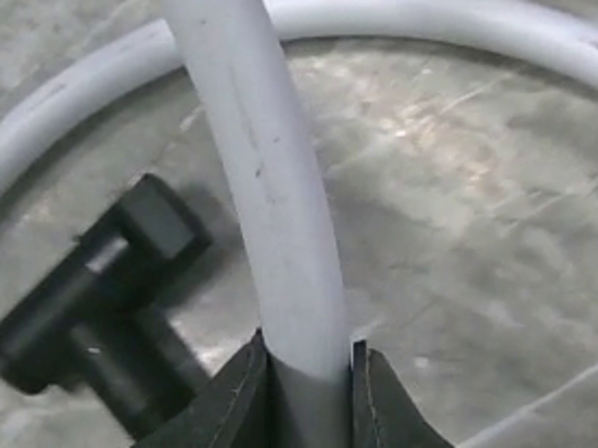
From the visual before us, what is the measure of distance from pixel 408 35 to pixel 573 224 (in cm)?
6.5

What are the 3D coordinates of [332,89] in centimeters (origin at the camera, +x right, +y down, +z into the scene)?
(0.9, -3.6, 23.3)

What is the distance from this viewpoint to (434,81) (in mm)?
226

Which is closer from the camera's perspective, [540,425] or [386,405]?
[386,405]

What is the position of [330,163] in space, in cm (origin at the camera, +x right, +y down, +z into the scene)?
(0.9, -1.6, 23.0)

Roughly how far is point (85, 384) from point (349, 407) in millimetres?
119

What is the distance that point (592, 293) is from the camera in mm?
207

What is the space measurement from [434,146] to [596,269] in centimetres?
5.2

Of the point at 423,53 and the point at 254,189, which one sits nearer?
the point at 254,189

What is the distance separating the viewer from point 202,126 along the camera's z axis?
24.1 centimetres

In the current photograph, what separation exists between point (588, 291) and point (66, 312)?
0.431ft

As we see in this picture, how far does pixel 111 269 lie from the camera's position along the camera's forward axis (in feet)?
0.713

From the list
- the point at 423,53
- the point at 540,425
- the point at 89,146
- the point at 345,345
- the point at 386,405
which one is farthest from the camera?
the point at 89,146

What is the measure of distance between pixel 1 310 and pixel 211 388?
14.7 cm

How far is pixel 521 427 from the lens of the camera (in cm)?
20.7

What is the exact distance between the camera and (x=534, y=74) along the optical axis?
0.721 ft

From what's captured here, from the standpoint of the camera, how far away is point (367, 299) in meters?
0.221

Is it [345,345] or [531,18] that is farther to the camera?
[531,18]

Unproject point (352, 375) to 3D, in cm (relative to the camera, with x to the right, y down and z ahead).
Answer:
(0.9, 2.5, 13.9)

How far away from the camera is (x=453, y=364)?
0.213m

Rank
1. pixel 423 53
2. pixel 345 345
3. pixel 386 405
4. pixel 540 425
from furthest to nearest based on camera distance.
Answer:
pixel 423 53
pixel 540 425
pixel 345 345
pixel 386 405

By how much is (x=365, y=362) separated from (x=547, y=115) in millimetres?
111

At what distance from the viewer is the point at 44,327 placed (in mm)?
219
